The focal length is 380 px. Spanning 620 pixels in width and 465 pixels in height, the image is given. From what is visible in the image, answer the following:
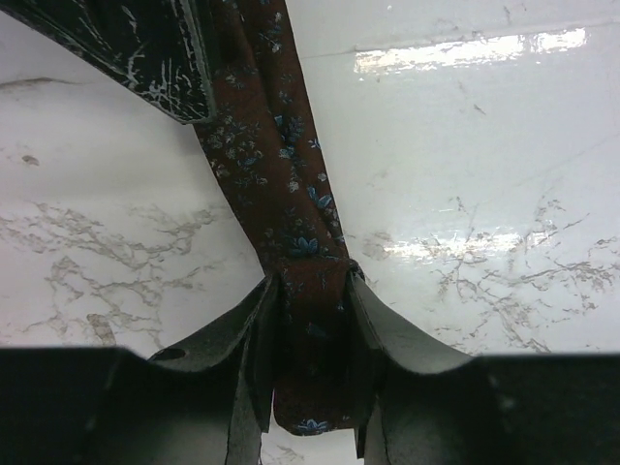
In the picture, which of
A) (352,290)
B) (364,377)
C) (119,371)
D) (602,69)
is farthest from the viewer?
(602,69)

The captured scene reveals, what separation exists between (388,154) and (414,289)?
59mm

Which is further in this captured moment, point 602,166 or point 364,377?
point 602,166

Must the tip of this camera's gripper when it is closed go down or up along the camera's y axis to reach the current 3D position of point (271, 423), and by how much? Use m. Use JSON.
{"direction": "down", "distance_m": 0.074}

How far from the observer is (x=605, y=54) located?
5.65 inches

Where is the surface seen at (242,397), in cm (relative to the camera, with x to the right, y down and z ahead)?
(-1.4, 3.1, 7.3)

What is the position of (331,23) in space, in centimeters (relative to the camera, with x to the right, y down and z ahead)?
(0.6, -8.2, 14.7)

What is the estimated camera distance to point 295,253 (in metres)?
0.153

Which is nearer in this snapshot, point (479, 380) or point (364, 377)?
point (479, 380)

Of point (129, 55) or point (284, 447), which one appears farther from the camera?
point (284, 447)

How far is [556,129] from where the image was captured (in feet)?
0.492

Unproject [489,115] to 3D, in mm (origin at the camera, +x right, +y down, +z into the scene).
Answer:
(69, -47, 150)

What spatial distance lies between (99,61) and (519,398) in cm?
11.8

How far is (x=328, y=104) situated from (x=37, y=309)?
0.166 m

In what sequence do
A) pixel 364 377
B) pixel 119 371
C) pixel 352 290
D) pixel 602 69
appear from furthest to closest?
pixel 602 69
pixel 352 290
pixel 364 377
pixel 119 371

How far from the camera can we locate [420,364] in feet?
0.210

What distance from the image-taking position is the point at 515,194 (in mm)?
156

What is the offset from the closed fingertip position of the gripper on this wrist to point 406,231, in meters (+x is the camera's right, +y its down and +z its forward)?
(0.040, -0.020, 0.012)

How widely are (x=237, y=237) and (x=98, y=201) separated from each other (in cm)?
6.4

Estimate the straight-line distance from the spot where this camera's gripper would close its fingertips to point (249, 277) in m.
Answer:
0.034

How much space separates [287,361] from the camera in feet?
0.444

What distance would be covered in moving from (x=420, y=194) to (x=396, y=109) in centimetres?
3.6

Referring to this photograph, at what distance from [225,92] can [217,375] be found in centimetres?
12.0

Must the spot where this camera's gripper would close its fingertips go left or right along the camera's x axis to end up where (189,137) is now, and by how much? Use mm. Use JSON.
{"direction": "left", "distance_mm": 51}

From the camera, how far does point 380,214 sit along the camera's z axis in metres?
0.161

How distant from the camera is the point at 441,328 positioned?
169 mm

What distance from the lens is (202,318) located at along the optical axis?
0.175 metres
